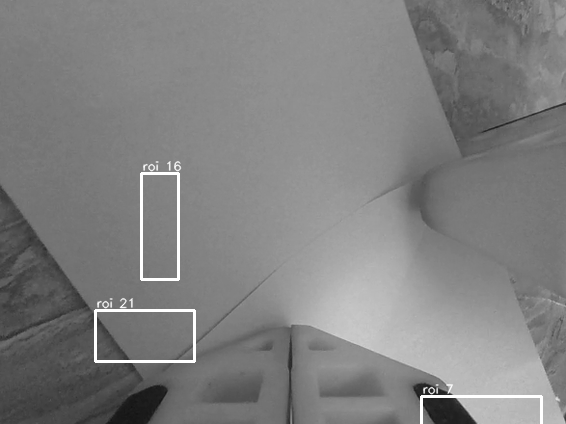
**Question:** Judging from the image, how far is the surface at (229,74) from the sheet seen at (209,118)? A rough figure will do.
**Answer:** 0.01 metres.

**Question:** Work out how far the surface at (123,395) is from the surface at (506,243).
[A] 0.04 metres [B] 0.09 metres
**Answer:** [B]

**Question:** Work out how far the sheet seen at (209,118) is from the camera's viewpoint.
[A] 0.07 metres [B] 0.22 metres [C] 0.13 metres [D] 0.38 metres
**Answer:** [A]

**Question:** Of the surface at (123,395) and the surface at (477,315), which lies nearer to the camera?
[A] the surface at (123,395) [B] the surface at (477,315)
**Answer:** [A]

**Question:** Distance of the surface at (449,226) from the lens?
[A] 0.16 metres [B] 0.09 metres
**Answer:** [B]

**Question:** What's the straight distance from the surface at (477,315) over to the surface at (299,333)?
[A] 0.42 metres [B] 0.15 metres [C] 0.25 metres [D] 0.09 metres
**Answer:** [D]

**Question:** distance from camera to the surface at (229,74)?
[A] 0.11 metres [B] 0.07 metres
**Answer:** [B]

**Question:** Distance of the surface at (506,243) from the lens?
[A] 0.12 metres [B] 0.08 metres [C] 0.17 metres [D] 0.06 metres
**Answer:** [B]

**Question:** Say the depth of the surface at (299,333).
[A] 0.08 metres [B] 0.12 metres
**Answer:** [A]

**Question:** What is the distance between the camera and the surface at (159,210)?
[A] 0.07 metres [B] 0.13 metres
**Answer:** [A]

